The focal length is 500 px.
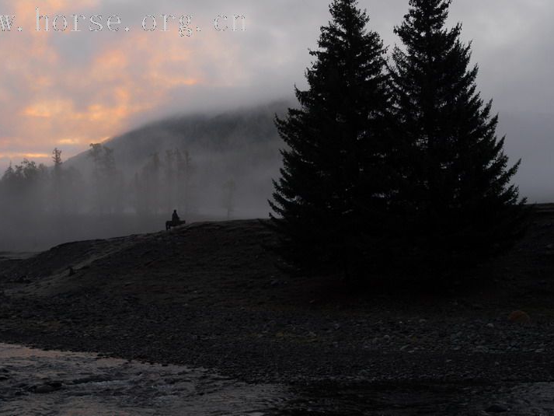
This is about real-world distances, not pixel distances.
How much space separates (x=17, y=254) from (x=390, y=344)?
70724 millimetres

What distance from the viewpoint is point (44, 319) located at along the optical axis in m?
24.0

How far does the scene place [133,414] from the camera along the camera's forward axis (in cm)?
1050

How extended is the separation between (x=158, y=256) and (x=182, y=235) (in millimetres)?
4002

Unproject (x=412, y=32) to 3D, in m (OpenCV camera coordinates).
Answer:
(6.65, -8.59, 24.36)

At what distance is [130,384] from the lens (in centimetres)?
1303

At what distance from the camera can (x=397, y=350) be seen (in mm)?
16157

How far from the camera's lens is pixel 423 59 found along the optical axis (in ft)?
79.1

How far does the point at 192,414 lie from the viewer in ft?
34.3

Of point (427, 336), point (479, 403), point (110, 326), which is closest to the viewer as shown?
point (479, 403)

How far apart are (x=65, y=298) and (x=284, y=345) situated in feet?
62.5

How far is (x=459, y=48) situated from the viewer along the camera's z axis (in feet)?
77.1

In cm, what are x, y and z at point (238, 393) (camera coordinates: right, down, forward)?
(-92, 449, 1201)

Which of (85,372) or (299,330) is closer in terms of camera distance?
(85,372)

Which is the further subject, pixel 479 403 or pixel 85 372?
pixel 85 372

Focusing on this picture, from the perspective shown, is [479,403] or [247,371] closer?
[479,403]

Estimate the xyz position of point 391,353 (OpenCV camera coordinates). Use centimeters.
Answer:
(363, 460, 1575)

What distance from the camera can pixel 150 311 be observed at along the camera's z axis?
81.1 feet

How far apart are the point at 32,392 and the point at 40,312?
1499cm

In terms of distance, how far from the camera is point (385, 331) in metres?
18.4

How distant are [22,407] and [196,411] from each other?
3.93m

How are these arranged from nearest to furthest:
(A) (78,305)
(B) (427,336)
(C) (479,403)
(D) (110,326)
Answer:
1. (C) (479,403)
2. (B) (427,336)
3. (D) (110,326)
4. (A) (78,305)

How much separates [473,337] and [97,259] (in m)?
30.6
